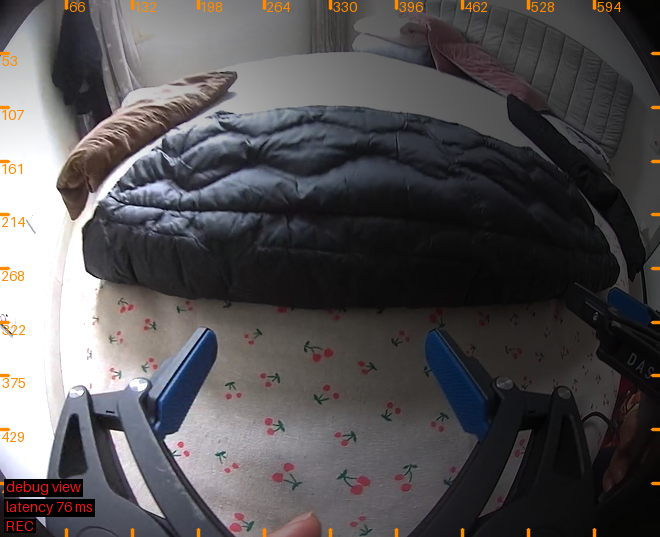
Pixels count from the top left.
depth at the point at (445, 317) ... 6.8 inches
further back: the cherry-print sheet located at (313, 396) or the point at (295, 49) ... The point at (295, 49)
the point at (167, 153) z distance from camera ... 8.2 inches
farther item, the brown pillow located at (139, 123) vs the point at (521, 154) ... The brown pillow located at (139, 123)
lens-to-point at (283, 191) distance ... 6.3 inches
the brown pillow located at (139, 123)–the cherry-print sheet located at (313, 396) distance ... 21.1 inches
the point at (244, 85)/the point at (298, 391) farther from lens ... The point at (244, 85)
